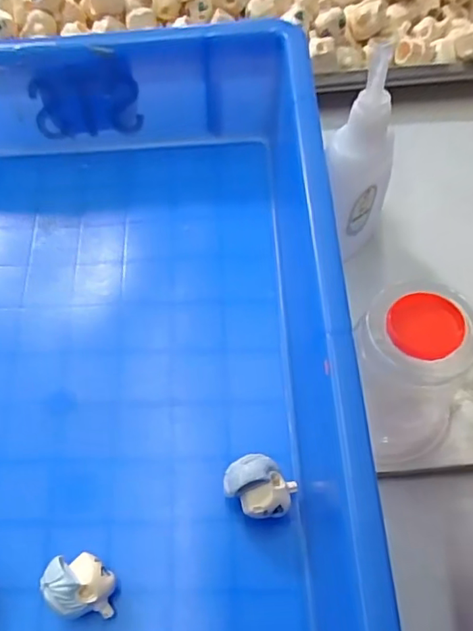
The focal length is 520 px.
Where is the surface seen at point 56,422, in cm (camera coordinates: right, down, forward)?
(-8.5, 5.2, 23.2)

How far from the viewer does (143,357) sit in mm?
253

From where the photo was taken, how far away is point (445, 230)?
1.009 ft

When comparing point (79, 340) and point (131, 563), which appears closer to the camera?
point (131, 563)

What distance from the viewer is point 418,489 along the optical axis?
228mm

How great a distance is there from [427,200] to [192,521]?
0.22 meters

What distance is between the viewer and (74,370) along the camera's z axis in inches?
9.75

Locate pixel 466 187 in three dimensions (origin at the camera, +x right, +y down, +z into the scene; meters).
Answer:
(0.125, -0.065, 0.330)

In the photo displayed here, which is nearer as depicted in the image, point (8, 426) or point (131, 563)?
point (131, 563)

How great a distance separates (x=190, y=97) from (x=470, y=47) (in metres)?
0.17

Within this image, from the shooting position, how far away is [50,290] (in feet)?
0.90

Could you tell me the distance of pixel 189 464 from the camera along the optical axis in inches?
8.85

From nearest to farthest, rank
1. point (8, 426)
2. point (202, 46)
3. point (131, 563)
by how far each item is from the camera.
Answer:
point (131, 563), point (8, 426), point (202, 46)

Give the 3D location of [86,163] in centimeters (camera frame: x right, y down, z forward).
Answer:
(-9.4, -8.7, 32.7)

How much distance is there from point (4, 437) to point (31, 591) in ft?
0.23

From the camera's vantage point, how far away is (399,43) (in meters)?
0.37

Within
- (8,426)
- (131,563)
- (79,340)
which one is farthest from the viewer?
(79,340)

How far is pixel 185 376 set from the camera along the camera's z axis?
25.0 cm

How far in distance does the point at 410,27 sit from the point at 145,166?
0.19m

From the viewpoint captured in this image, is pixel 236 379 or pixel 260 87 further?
pixel 260 87

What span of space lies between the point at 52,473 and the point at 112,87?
0.693 feet

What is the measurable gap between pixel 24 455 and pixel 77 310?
81 mm

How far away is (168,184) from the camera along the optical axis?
0.32 metres
